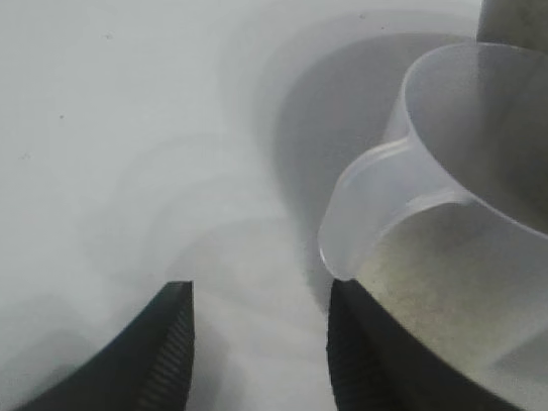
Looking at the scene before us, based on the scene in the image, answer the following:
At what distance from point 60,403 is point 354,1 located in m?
0.303

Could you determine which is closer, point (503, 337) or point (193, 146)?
point (503, 337)

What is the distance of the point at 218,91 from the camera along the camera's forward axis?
24.7cm

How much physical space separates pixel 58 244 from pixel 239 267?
6.4cm

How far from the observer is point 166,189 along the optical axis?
20.5 centimetres

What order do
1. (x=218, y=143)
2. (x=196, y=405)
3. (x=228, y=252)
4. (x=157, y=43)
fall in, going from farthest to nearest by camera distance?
(x=157, y=43) → (x=218, y=143) → (x=228, y=252) → (x=196, y=405)

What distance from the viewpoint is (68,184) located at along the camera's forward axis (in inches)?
7.86

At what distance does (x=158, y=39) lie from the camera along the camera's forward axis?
0.876 ft

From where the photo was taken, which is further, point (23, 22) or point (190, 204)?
point (23, 22)

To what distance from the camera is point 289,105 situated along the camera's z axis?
248 millimetres

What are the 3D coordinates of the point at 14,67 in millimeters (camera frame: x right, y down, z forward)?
(-119, -63, 238)

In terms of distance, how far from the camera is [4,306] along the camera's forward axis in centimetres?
16.5

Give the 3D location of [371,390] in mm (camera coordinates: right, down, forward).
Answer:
(16, 31, 88)

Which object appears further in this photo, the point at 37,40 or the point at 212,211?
the point at 37,40

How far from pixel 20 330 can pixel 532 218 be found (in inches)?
7.69

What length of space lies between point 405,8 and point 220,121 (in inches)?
6.42

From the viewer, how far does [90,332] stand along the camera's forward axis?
0.164 metres

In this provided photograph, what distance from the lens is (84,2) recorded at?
0.913ft

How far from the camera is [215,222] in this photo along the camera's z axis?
0.647 ft

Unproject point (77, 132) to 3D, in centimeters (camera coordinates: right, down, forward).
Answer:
(-8.2, -3.0, 21.7)

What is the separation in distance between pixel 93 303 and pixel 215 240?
0.047m

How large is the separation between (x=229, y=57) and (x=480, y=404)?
22.6cm

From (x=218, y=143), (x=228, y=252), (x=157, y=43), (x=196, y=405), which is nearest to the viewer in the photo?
(x=196, y=405)
